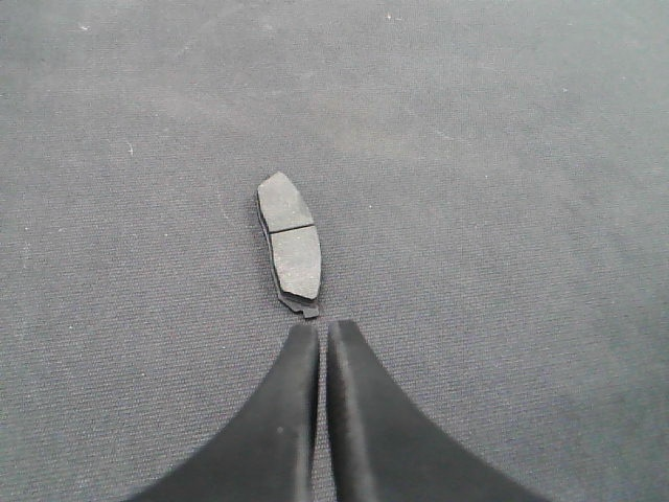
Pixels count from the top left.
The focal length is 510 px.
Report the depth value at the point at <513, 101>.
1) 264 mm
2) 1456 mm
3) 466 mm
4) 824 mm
3)
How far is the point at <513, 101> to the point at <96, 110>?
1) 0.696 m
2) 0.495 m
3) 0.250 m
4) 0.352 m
4)
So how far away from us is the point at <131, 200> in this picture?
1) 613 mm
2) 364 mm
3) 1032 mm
2)
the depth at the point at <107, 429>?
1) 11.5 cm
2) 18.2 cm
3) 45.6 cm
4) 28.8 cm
4)
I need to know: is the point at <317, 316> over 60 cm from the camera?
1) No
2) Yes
1)
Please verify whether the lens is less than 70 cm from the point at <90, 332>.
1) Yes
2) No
1)
